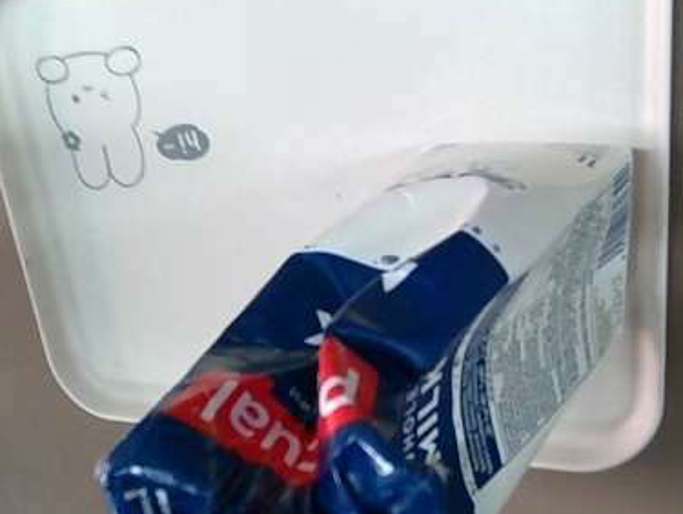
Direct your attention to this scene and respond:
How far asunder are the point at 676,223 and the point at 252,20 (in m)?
0.182

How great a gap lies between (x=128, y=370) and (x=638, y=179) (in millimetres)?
270

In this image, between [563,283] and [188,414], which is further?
[563,283]

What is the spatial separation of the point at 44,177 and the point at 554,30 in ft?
0.828

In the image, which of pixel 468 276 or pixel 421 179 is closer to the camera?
pixel 468 276

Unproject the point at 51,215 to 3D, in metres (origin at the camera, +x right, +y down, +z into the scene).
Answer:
(-0.146, -0.021, 0.365)

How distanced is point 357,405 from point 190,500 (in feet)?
0.080

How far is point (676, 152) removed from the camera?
0.241 metres

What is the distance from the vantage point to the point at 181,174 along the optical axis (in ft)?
1.068

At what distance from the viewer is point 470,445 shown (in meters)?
0.111

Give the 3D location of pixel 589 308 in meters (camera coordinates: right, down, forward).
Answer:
(0.063, 0.013, 0.175)

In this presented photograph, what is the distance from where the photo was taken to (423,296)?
113 mm

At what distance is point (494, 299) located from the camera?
121mm

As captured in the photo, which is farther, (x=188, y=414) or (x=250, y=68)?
(x=250, y=68)

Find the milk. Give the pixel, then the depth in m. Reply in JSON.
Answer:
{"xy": [432, 380], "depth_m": 0.103}

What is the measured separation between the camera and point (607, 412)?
27.4 centimetres

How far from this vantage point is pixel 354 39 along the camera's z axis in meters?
0.274

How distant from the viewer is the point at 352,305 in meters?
0.111
